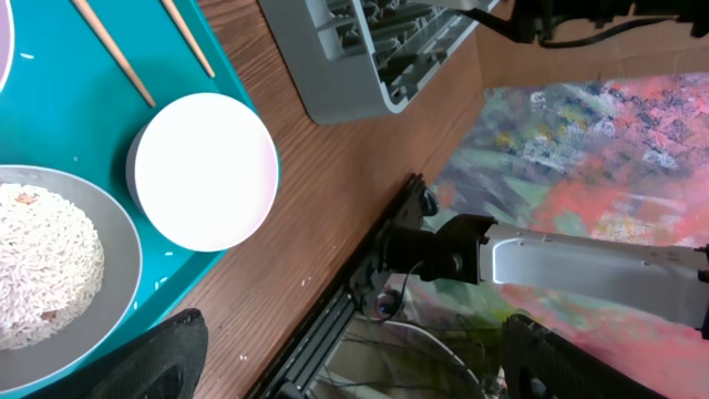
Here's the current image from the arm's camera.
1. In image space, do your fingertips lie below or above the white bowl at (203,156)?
In the picture, the fingertips are below the white bowl at (203,156).
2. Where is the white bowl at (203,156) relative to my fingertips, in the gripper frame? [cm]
Go 12.7 centimeters to the left, 2.7 centimeters down and 21.5 centimeters forward.
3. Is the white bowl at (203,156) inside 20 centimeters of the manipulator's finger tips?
No.
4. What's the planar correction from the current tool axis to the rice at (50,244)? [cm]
In the gripper's own frame, pointing the fingers straight at the rice at (50,244) calls for a shift of 19.1 centimeters to the left and 5.0 centimeters down.
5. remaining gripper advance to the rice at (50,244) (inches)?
4.6 inches from the fingertips.
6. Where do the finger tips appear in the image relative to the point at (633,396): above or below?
The finger tips appear above the point at (633,396) in the image.
